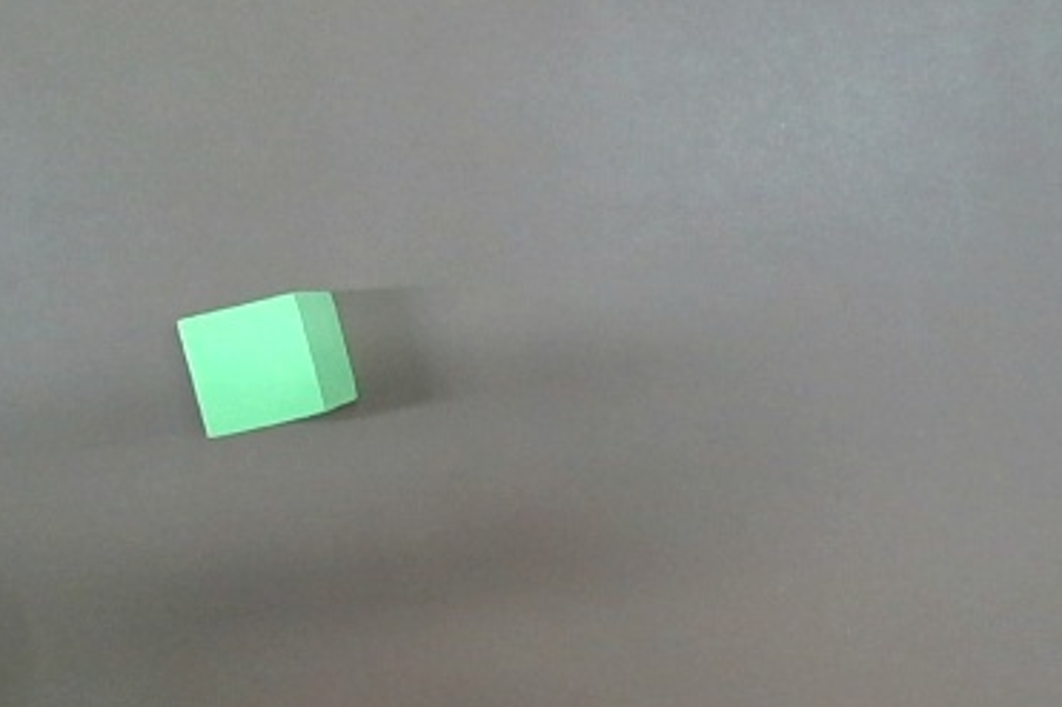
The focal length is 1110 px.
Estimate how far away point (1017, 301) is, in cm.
57.9
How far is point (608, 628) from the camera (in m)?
0.616
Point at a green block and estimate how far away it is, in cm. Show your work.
Location: (270, 362)
Opposite edges: (191, 382), (344, 343)
Size in the image = sqrt((344 - 191)**2 + (382 - 343)**2) = 158 px
True size ~ 7.6 cm
Depth = focal length * true size / size in the image = 1110 * 7.6 / 158 = 53.4 cm
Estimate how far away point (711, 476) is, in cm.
59.9
